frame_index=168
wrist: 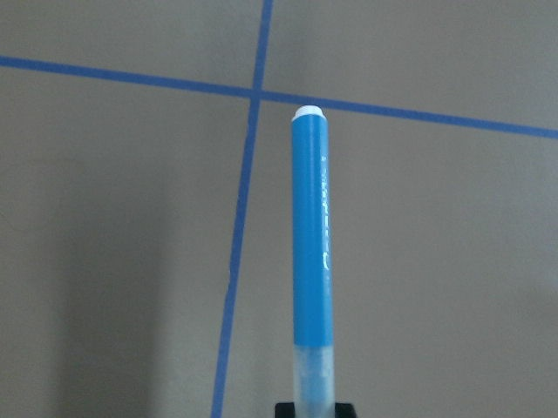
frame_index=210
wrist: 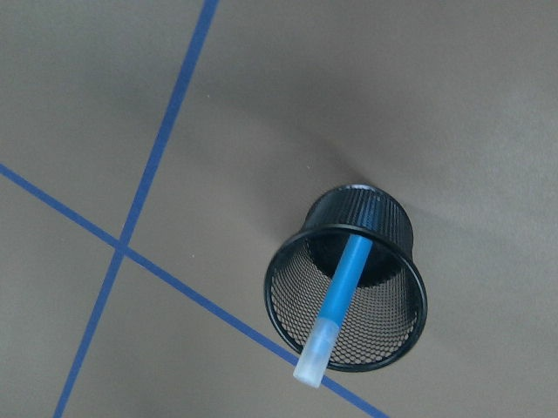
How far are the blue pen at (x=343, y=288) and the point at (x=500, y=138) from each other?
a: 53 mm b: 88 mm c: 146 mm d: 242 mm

c

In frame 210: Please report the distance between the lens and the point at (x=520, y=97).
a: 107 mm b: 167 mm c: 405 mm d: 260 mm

d

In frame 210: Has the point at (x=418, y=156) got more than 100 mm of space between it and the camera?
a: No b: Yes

b

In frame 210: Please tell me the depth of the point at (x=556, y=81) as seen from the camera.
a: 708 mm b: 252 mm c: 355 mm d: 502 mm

b

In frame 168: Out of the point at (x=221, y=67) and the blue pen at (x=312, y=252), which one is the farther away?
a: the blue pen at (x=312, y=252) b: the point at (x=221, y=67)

b

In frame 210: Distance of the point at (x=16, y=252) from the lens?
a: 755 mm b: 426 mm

b

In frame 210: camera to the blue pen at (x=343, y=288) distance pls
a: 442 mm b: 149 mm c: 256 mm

c

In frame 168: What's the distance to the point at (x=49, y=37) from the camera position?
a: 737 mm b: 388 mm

b

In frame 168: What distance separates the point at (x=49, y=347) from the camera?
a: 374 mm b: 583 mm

a

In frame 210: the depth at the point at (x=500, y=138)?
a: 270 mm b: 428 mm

a

